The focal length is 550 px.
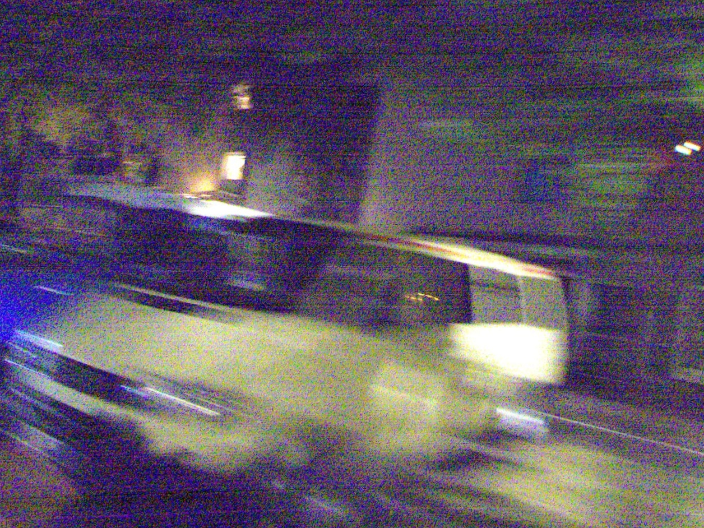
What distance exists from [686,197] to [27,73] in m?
11.7

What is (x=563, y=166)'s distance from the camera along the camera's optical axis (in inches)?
190

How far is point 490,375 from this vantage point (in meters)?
4.75

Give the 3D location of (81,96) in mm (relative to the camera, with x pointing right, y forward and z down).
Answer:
(-5109, 11484, -3081)

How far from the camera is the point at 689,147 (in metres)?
2.72

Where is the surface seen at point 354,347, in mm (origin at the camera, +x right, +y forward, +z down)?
(18, 3204, 467)

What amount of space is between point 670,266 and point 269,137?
17.8 metres

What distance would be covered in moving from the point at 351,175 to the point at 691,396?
19089 millimetres

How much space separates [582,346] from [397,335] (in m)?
11.7

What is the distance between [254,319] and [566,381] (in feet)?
34.3

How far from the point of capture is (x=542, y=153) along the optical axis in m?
4.30

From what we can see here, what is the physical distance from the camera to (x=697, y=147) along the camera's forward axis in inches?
106

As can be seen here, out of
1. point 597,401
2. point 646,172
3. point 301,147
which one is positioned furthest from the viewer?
point 301,147

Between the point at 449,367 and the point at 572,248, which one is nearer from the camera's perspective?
the point at 449,367

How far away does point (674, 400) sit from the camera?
278 centimetres

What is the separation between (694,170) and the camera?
2758 mm

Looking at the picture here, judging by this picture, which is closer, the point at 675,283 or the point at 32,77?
the point at 675,283

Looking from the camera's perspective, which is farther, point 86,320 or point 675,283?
point 86,320

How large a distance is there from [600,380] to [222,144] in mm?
16945

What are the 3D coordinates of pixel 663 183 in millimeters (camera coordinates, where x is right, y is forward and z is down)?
(1711, 2866, -430)

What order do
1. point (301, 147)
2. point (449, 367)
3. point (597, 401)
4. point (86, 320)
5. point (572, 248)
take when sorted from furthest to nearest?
point (301, 147)
point (572, 248)
point (597, 401)
point (449, 367)
point (86, 320)

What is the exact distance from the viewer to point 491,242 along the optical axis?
577 inches

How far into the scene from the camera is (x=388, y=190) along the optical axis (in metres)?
17.7
